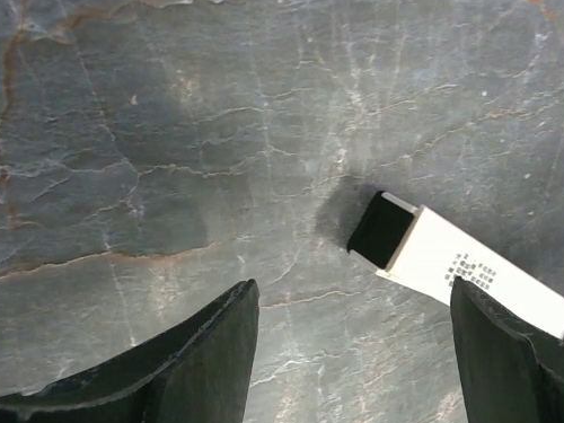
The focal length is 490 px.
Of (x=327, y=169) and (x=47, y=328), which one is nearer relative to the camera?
(x=47, y=328)

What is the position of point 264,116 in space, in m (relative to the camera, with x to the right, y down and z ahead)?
(-0.005, -0.030, 0.160)

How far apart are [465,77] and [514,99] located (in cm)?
3.7

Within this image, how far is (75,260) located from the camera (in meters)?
0.149

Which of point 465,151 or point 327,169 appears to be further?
point 465,151

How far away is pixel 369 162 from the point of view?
186mm

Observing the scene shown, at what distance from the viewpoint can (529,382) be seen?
7.5cm

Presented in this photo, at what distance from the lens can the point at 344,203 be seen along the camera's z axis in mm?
188

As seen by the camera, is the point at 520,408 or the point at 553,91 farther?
the point at 553,91

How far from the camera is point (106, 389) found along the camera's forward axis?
7.5 centimetres

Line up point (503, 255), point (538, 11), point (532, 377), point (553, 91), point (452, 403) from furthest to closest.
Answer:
point (452, 403) > point (503, 255) > point (553, 91) > point (538, 11) > point (532, 377)

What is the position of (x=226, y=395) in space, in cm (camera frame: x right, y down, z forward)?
(-1.3, 4.2, 11.4)

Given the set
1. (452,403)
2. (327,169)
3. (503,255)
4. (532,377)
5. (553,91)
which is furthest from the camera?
(452,403)

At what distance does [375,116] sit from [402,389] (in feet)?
0.507

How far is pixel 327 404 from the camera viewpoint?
8.95 inches

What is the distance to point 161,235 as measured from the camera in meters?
0.159

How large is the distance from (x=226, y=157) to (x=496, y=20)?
0.411ft

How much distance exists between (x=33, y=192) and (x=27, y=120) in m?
0.019

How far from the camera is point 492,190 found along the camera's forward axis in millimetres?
228

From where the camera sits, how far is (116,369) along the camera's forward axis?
0.285ft

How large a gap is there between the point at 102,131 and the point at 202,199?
1.38 inches

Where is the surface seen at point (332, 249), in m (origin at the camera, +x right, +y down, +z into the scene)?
(0.020, 0.015, 0.194)

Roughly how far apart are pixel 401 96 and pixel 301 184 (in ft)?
0.168
